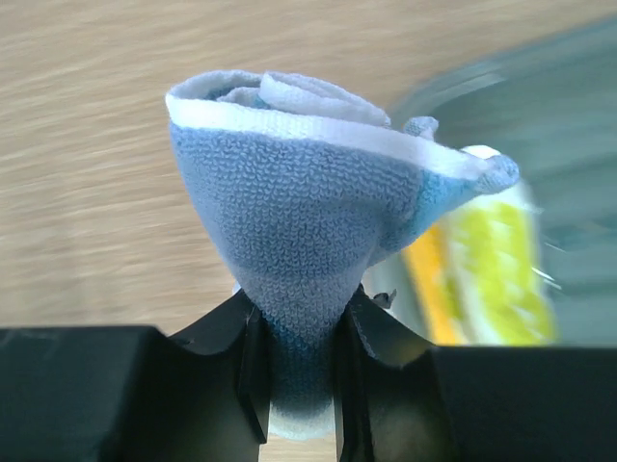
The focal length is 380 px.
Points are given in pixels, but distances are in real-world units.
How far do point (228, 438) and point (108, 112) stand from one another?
37.2 cm

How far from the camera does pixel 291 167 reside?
7.4 cm

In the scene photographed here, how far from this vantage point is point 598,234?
0.909ft

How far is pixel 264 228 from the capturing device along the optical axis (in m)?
0.081

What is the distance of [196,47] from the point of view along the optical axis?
33.2 cm

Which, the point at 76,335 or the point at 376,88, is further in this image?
the point at 376,88

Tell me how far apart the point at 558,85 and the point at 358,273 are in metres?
0.271

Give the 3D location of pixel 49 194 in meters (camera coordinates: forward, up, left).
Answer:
(0.387, 0.037, 0.269)

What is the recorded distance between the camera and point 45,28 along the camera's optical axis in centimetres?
36.4

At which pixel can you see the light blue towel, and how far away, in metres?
[299,212], 0.078 metres

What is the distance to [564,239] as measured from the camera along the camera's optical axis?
0.283 metres

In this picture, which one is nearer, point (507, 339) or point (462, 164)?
point (462, 164)

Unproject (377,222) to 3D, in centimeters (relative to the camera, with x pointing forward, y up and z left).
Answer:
(8.5, 0.2, -1.5)

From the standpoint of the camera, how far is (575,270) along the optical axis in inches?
11.17

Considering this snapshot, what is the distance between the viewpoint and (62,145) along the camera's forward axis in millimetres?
376

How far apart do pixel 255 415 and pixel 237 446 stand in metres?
0.011

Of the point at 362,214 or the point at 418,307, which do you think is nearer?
the point at 362,214

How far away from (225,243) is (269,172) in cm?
2.2
